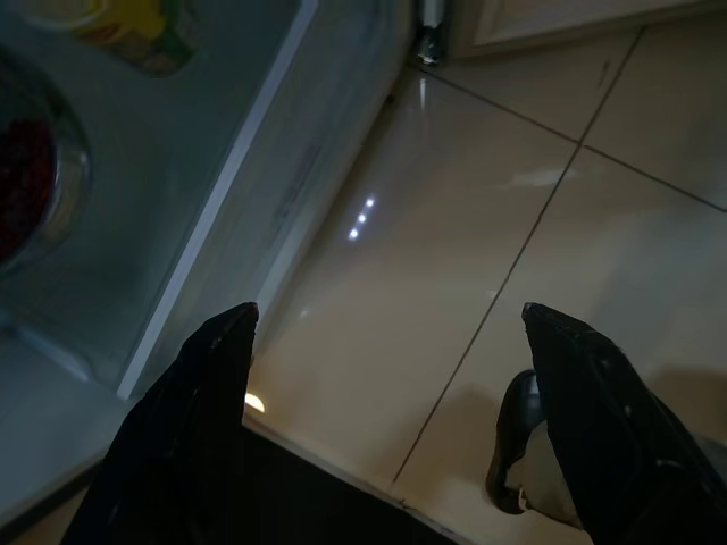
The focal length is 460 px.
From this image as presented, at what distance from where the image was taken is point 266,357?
625mm

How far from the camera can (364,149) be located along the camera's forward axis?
23.30 inches

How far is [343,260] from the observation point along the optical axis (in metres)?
0.610

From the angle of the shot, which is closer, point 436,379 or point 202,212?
point 202,212

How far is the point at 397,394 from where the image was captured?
2.035 feet

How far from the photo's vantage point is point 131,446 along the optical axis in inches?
2.61

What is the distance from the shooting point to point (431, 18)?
475 mm

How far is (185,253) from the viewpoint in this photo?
12.70 inches

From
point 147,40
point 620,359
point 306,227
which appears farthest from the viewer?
point 306,227

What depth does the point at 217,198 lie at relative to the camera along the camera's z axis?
1.033ft

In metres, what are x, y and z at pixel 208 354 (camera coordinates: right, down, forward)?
(-0.029, 0.015, 0.082)

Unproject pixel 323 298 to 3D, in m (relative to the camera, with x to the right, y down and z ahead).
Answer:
(-0.058, 0.032, 0.615)

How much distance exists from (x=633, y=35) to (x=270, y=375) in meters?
0.641

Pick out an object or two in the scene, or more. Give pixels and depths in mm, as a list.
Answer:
- floor tiles (535, 204): 591 mm

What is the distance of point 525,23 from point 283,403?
1.810 ft

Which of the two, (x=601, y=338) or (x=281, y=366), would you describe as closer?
(x=601, y=338)

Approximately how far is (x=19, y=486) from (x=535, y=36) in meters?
0.606

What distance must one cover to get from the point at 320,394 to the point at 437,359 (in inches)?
6.59
